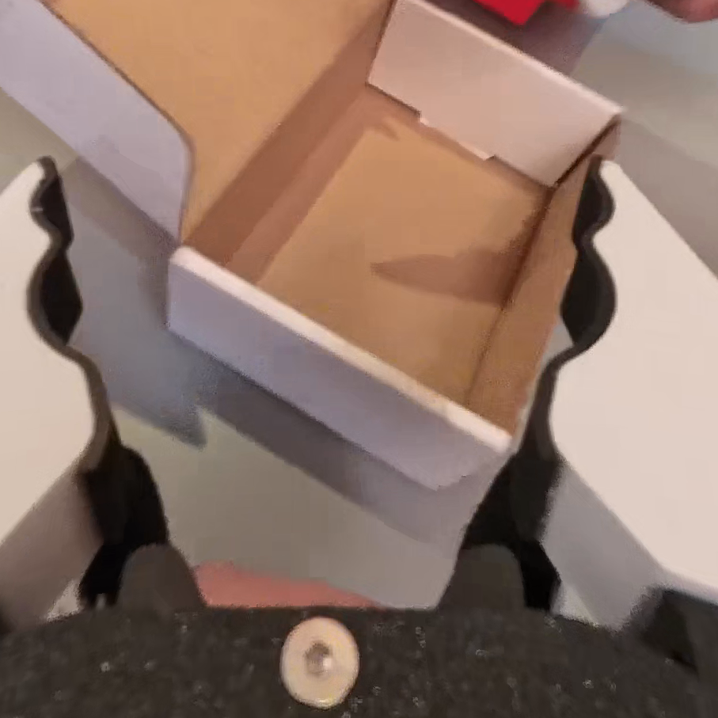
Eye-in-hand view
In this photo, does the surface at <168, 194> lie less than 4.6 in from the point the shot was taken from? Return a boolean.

False

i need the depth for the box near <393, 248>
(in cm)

25.0 cm.

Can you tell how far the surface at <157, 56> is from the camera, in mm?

177 mm.

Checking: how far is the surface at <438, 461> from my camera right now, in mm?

202 mm.

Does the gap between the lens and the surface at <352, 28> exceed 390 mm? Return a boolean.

False

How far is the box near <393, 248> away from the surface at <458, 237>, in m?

0.030 m.

